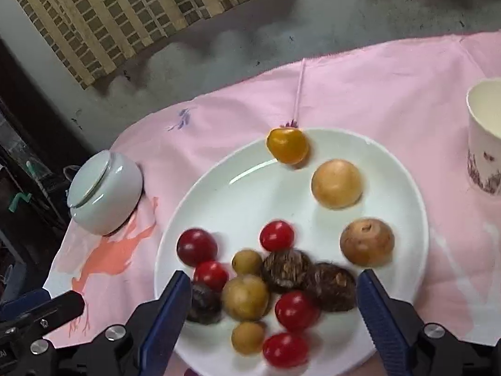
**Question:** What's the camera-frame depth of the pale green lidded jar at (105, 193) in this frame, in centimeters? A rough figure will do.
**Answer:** Close to 36cm.

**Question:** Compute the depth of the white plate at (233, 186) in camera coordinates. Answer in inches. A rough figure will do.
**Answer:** 13in.

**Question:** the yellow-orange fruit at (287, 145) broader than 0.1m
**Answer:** no

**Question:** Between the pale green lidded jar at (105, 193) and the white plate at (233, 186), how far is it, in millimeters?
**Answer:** It comes to 199mm.

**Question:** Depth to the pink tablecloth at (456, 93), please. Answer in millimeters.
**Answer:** It's about 264mm away.

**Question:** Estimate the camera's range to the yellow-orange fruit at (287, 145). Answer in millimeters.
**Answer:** Close to 278mm.

